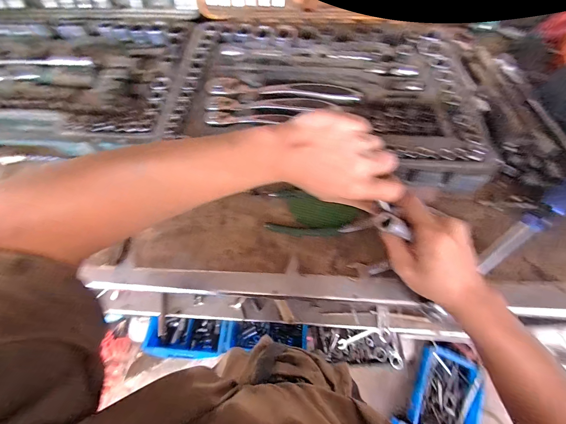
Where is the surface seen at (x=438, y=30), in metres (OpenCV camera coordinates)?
(0.297, -0.347, 0.490)

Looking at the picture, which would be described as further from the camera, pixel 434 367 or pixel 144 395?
pixel 434 367

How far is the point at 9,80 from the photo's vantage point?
0.48 m

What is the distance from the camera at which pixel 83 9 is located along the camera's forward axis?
55.2cm

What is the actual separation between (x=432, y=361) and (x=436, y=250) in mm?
1262

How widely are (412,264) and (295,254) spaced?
0.482ft

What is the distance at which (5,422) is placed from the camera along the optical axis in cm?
14.4

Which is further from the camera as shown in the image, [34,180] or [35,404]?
[34,180]

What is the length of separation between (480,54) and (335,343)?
101.2 cm

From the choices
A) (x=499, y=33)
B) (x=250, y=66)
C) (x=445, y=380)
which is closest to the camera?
(x=250, y=66)

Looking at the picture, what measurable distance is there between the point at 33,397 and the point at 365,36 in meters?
0.64

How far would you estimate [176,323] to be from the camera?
1.11 m

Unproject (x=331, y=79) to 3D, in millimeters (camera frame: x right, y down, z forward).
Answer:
(86, -236, 456)

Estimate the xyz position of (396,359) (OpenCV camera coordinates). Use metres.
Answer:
(0.447, 0.581, 1.008)

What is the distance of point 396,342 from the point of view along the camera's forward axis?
1.02m

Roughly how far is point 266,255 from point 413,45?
468 millimetres

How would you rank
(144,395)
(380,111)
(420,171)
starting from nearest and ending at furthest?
(144,395) → (420,171) → (380,111)

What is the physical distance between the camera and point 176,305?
0.88 meters

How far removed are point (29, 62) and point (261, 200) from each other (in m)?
0.56

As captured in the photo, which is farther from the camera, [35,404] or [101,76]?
[101,76]

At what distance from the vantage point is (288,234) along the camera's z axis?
1.202 ft

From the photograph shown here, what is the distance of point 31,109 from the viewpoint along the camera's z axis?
1.423 ft

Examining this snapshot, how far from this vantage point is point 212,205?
0.39 metres
